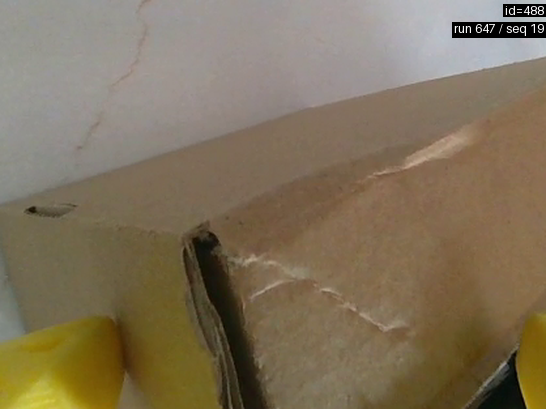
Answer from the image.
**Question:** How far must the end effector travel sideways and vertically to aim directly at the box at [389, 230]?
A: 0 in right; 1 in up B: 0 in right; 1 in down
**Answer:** A

